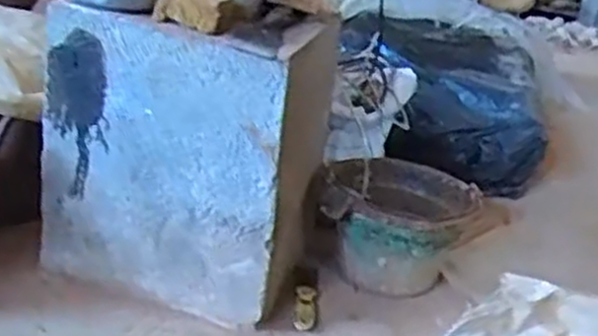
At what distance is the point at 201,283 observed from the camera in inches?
43.91

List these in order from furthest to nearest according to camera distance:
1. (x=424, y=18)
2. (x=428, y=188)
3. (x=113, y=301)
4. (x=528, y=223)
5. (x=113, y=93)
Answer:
(x=424, y=18) → (x=528, y=223) → (x=428, y=188) → (x=113, y=301) → (x=113, y=93)

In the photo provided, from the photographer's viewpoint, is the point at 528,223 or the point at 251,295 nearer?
the point at 251,295

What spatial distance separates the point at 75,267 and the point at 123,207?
135mm

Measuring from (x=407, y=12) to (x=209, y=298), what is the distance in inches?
52.42

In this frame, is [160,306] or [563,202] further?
[563,202]

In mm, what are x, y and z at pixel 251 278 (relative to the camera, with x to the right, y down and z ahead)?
(-67, 155, 1086)

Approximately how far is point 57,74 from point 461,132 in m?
0.888

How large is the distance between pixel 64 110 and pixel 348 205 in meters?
0.431

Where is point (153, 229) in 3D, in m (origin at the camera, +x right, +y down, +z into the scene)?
(-0.209, 0.088, 1.106)

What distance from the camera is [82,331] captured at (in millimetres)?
1055

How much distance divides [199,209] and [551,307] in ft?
1.551

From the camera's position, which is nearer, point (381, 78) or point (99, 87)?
point (99, 87)

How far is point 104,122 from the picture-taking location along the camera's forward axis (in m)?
1.056

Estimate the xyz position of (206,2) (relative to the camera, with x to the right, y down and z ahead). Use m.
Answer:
(-0.119, -0.214, 0.998)

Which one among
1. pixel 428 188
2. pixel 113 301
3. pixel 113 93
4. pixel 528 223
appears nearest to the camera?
pixel 113 93

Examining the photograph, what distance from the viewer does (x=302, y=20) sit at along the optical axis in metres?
1.118

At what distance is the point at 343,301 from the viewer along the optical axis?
1.229 metres

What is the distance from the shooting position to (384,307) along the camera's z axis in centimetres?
123.1

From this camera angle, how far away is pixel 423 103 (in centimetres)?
162.9

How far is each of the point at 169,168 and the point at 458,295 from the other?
530 millimetres

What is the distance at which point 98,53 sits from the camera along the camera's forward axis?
103.2 cm

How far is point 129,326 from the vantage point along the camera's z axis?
1087mm
